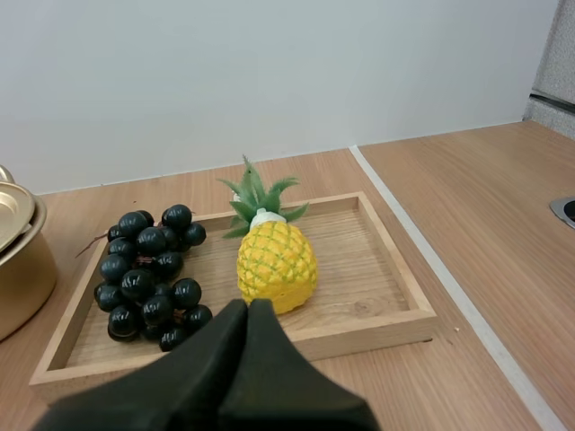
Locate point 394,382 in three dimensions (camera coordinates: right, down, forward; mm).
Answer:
(66, 102, 216)

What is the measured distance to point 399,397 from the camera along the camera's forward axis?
209 millimetres

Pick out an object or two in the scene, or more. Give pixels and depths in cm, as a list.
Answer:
- pot (16, 255): 25.4 cm
- pineapple (274, 262): 22.6 cm
- grapes (147, 274): 23.8 cm

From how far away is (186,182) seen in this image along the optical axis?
0.457 m

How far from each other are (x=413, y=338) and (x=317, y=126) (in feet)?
1.033

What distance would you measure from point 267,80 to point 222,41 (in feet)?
0.219

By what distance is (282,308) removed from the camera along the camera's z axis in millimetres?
241

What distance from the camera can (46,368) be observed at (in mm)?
222

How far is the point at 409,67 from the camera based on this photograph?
44.1 centimetres

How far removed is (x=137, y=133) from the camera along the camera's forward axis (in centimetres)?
44.0

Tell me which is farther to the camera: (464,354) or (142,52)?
(142,52)

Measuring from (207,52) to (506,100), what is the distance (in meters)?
0.410

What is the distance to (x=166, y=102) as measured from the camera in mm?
423

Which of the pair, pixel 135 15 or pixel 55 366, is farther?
pixel 135 15

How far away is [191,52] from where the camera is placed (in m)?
0.395

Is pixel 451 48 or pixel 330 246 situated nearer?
pixel 330 246

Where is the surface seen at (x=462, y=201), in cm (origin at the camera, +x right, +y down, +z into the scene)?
(18.0, -1.8, 36.1)

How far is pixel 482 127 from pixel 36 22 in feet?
1.853
